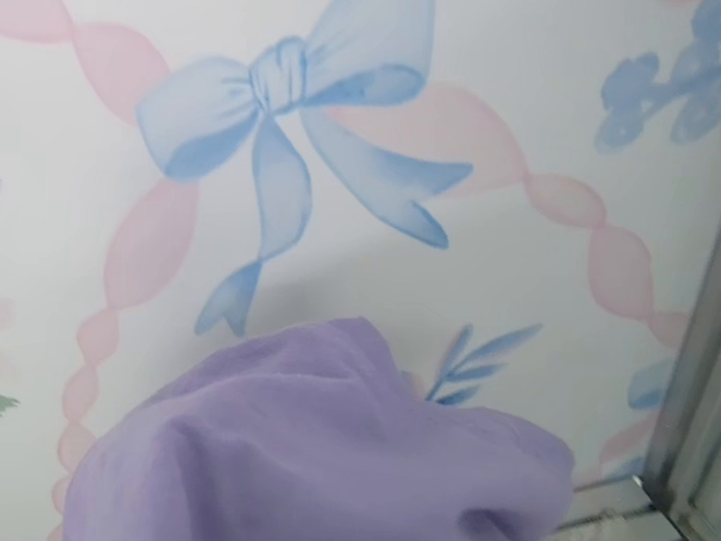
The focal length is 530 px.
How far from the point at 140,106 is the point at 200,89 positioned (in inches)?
1.15

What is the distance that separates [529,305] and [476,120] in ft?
0.45

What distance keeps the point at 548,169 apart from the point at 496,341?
117 mm

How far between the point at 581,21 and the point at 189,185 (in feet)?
0.64

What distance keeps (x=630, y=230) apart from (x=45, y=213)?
0.34 metres

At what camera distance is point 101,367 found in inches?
11.98

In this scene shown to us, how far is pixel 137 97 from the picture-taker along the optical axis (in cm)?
23.1

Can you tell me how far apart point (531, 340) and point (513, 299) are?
4.2 centimetres

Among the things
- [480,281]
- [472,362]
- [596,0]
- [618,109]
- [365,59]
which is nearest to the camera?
[365,59]

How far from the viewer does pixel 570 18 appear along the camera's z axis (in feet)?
0.94

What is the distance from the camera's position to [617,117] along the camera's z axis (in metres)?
0.33

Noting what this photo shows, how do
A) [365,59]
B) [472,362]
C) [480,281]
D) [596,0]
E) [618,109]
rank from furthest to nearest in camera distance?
1. [472,362]
2. [480,281]
3. [618,109]
4. [596,0]
5. [365,59]

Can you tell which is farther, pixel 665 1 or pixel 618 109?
pixel 618 109

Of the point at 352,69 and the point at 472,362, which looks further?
the point at 472,362

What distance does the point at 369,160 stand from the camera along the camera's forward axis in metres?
0.29

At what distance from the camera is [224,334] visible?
32.3 centimetres

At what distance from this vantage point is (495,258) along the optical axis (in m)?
0.36

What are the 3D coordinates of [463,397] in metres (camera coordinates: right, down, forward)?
(0.067, 0.087, 0.423)

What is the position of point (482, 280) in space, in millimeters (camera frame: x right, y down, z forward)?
(68, 7, 365)

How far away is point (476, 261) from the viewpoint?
1.162 feet

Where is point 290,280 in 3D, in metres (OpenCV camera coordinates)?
(-0.043, 0.006, 0.317)

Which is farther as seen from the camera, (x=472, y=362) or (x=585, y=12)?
(x=472, y=362)

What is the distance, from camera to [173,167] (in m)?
0.26
